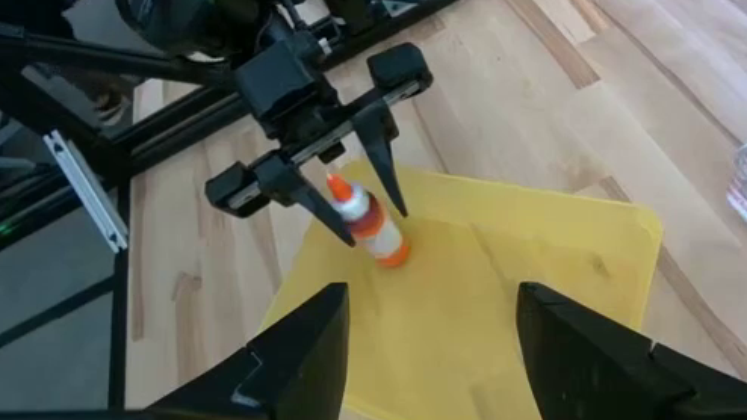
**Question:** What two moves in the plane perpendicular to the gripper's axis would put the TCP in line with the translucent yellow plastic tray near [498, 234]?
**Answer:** right: 7.5 centimeters; down: 9.7 centimeters

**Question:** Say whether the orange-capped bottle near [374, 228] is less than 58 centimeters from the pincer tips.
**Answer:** yes

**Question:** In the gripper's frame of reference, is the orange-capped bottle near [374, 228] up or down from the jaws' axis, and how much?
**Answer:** down: 8.1 centimeters

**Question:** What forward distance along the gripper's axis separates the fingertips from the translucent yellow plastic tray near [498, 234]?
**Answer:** approx. 28.9 centimeters

